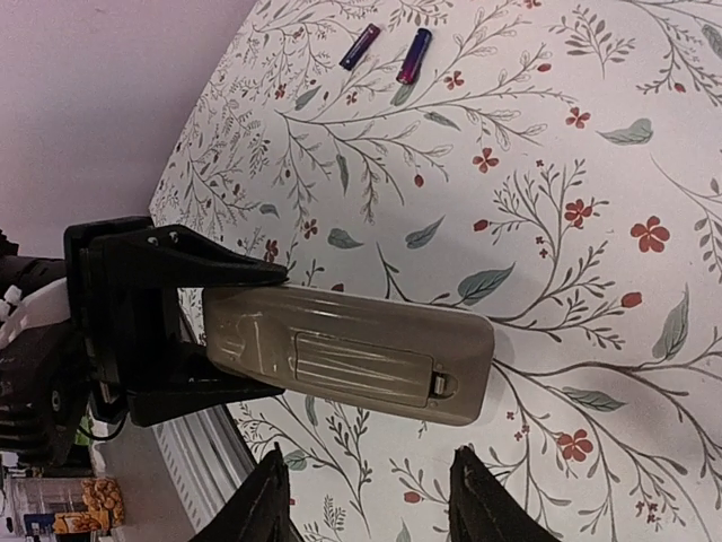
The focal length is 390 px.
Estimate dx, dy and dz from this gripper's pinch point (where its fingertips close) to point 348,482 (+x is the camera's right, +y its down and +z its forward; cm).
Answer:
(-1.0, 7.8, 11.6)

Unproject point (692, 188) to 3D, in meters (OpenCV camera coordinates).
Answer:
(0.142, -0.035, 0.121)

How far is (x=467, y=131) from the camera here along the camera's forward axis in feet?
0.662

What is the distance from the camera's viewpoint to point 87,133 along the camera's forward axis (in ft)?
1.494

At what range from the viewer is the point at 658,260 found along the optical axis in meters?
0.129

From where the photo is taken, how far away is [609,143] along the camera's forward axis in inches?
5.85

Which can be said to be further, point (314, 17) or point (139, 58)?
point (139, 58)

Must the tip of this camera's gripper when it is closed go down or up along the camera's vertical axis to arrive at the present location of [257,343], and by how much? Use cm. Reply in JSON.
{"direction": "up", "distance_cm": 2.0}

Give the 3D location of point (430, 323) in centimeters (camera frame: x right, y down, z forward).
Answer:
(2.5, 2.0, 14.1)

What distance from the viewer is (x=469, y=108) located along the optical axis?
203 millimetres

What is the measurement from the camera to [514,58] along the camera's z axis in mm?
187

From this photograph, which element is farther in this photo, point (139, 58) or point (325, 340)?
point (139, 58)

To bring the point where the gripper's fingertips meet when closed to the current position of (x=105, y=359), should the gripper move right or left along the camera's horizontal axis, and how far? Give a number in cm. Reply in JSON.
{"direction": "left", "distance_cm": 12.0}

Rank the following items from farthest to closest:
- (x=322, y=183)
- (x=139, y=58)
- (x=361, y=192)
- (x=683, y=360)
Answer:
1. (x=139, y=58)
2. (x=322, y=183)
3. (x=361, y=192)
4. (x=683, y=360)

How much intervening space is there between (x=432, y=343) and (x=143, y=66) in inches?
22.69

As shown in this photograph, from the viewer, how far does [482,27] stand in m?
0.205

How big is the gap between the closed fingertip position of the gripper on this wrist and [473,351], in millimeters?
62

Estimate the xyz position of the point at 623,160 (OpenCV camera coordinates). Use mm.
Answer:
(119, -49, 144)

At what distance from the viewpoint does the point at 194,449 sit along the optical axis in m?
0.333

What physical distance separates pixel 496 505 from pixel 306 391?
0.352 ft

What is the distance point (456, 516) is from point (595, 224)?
0.134 meters

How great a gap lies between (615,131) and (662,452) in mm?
144

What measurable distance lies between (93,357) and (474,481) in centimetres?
16.8

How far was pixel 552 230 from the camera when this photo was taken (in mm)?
163

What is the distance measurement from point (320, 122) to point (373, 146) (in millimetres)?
68

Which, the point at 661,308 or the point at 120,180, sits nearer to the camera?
the point at 661,308

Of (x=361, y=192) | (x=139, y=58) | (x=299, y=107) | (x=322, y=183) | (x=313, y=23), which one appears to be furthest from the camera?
(x=139, y=58)
